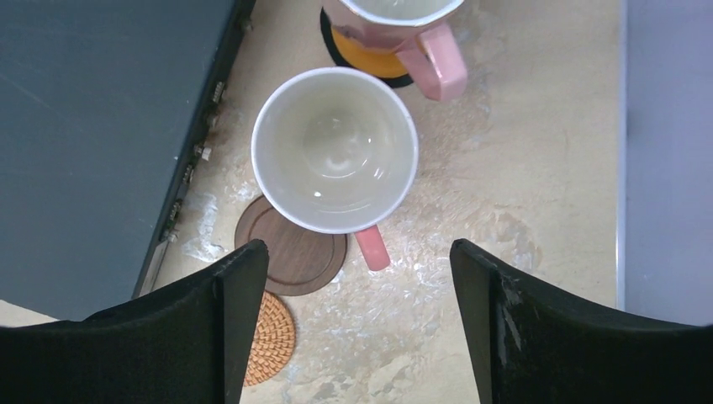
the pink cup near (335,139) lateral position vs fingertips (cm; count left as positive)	2.0
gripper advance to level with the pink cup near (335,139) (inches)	5.2
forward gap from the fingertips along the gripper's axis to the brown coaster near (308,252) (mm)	76
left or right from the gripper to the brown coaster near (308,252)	left
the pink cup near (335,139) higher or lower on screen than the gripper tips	higher
